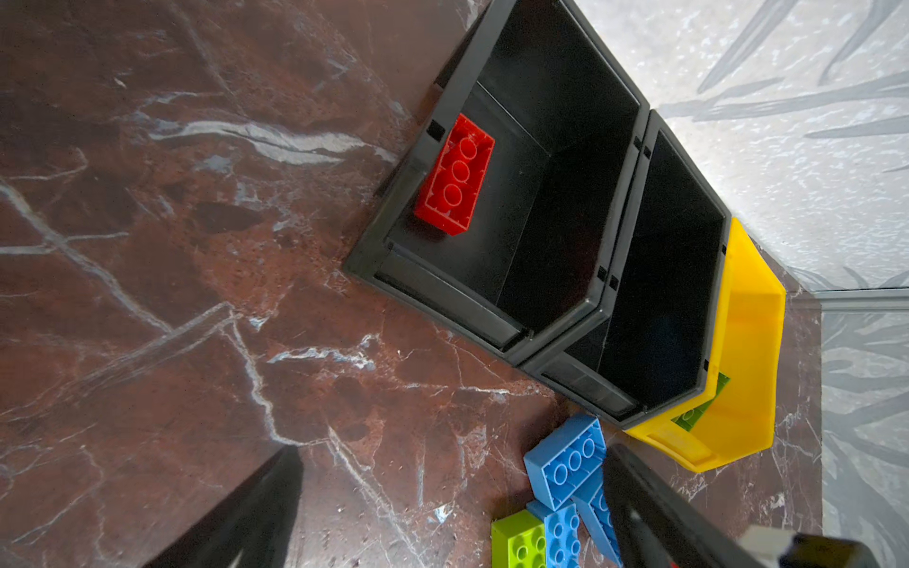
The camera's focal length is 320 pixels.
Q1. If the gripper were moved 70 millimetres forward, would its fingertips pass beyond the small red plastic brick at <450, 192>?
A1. no

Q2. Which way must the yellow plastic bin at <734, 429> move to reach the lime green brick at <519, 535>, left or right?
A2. left

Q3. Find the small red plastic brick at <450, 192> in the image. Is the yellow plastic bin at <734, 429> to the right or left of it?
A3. right

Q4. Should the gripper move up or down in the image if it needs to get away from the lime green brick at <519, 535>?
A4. up

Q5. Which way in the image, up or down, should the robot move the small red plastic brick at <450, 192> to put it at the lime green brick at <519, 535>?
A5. down

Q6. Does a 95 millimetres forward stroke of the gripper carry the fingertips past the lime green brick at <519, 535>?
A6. yes

